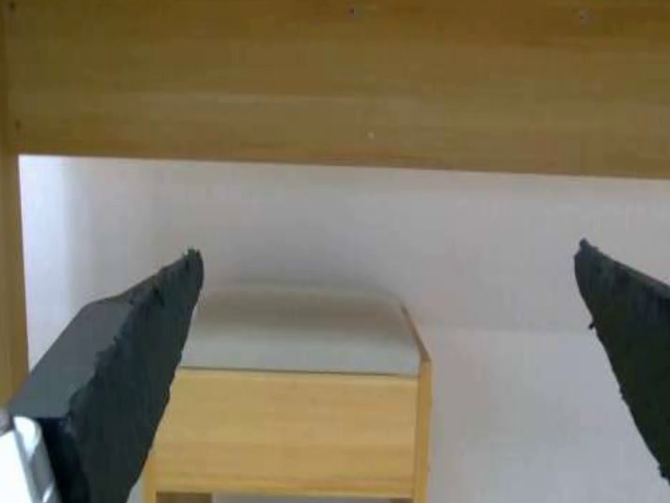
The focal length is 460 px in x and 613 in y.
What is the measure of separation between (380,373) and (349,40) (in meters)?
0.368

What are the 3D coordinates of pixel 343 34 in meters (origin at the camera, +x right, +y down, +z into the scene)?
(0.012, -0.237, 0.677)

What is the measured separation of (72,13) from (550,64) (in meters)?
0.705

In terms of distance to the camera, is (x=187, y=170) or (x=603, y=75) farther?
(x=187, y=170)

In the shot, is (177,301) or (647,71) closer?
(177,301)

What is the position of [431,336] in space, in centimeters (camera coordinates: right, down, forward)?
(16.8, 11.1, 79.1)

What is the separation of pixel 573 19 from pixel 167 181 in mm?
673

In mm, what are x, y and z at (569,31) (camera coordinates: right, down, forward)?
(338, -238, 653)

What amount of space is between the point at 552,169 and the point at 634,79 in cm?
14.8

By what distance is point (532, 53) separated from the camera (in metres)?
0.660

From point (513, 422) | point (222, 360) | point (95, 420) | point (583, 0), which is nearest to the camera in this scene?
point (95, 420)

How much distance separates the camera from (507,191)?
75.8 centimetres

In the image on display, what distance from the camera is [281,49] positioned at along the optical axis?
68.6cm

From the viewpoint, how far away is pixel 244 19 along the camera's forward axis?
0.685 metres

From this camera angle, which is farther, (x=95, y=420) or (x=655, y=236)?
(x=655, y=236)

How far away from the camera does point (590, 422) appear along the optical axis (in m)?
0.779

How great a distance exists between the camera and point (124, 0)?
695mm

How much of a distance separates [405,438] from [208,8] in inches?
20.91

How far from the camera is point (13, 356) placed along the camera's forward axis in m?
0.731

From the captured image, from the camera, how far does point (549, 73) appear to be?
66.1cm

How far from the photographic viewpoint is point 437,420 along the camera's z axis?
80.1cm

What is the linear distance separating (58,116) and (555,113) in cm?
74.4

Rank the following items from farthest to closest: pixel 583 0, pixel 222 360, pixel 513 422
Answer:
pixel 513 422
pixel 583 0
pixel 222 360
